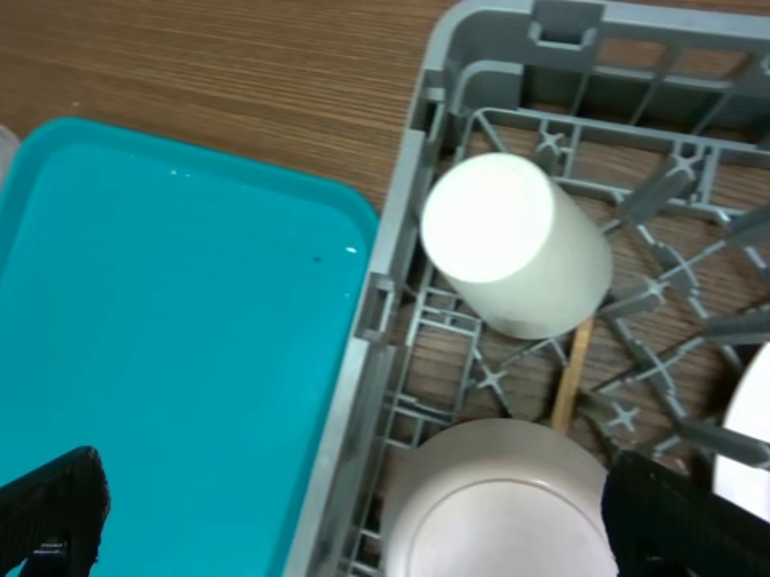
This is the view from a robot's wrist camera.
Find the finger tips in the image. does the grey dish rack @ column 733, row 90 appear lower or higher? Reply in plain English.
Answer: In the image, the grey dish rack @ column 733, row 90 appears higher than the finger tips.
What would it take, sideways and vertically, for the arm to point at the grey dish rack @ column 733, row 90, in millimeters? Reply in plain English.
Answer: Just 170 mm to the right and 55 mm up.
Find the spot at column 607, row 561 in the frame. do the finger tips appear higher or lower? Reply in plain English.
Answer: The finger tips are higher in the frame.
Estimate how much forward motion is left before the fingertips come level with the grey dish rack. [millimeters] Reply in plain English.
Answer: 177 mm ahead.
